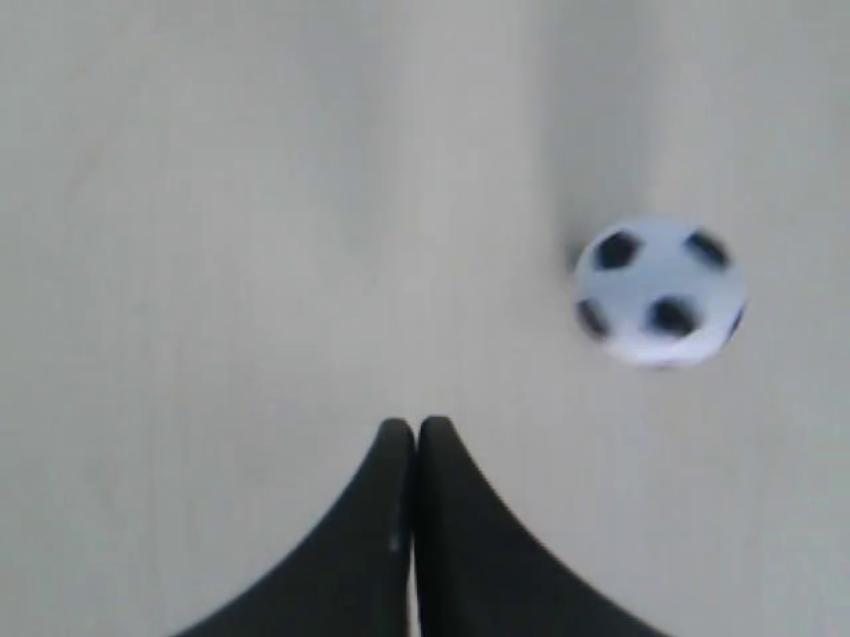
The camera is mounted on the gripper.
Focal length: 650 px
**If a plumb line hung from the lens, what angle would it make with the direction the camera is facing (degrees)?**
23°.

